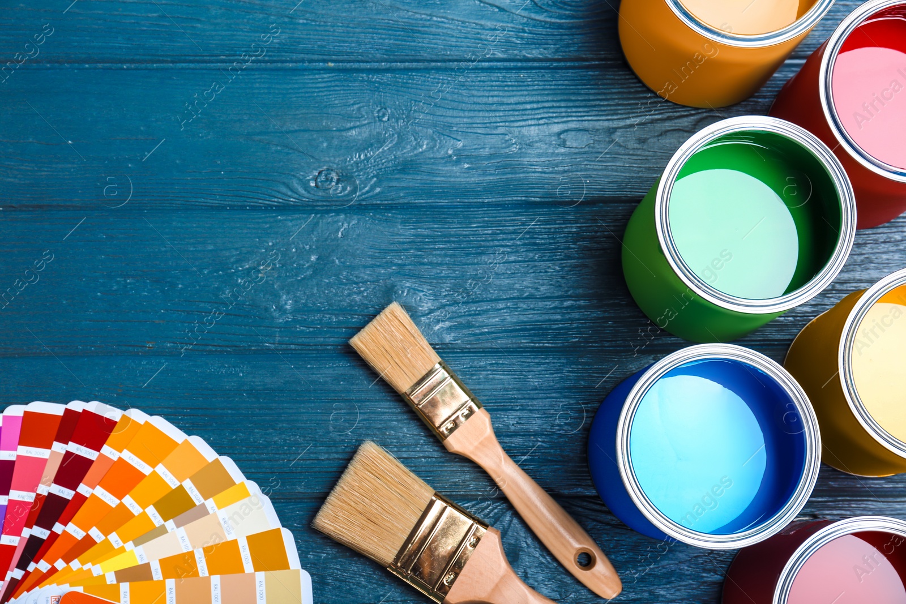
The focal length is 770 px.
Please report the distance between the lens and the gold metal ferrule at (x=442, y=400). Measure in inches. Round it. The depth is 19 in.
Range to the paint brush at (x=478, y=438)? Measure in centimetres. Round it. Estimated at 47 cm.
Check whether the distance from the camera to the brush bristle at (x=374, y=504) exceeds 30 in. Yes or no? No.
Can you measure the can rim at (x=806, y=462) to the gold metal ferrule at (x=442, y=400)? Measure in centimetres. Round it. Close to 21 cm.
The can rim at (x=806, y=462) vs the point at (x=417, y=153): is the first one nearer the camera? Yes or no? Yes.
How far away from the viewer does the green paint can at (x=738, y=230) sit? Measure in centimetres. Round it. I'd estimate 44 cm.
